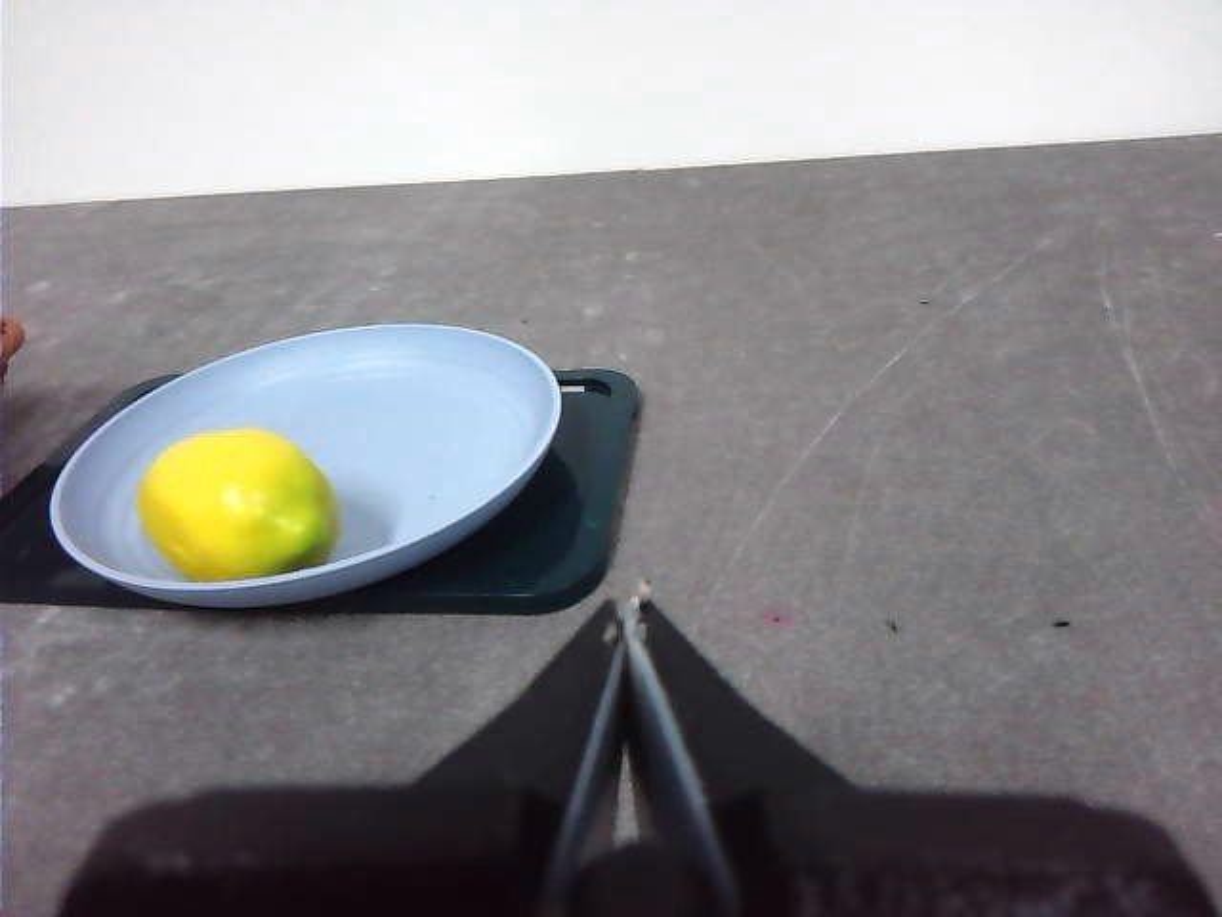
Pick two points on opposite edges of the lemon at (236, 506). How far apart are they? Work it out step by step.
Physical span ≈ 5.1 cm
Edge pixels: (229, 431), (244, 577)
Span in the image = √((244 − 229)² + (577 − 431)²) = 147 px
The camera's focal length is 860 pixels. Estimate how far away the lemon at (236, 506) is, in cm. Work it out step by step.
Distance = focal length × physical span / span in the image = 860 × 5.1 / 147 = 29.8 cm
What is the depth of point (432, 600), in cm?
30.3
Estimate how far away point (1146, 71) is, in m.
0.65
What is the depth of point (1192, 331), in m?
0.42
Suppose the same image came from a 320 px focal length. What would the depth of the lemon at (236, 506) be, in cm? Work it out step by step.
Distance = focal length × physical span / span in the image = 320 × 5.1 / 147 = 11.1 cm
